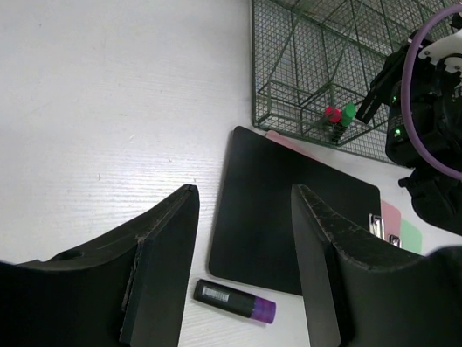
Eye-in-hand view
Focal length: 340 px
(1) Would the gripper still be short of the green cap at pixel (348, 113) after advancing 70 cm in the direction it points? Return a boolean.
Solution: false
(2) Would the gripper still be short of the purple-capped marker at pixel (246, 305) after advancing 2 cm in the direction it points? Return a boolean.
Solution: true
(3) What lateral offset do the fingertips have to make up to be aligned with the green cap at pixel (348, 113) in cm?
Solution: 14.4 to the right
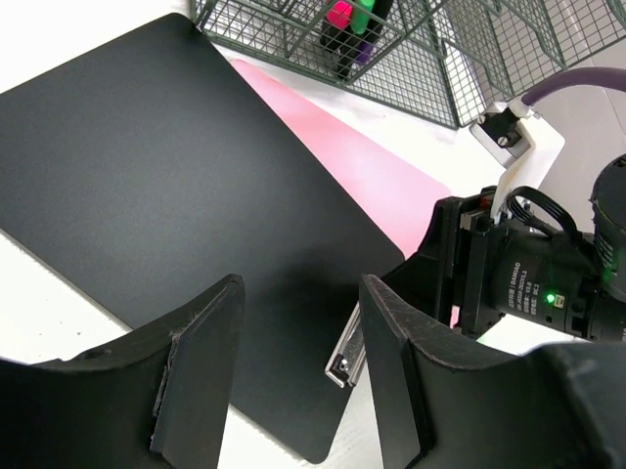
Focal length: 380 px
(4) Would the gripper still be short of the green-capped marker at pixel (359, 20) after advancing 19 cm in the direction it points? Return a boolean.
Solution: true
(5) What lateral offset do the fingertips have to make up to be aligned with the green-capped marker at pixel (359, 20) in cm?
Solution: 4.5 to the right
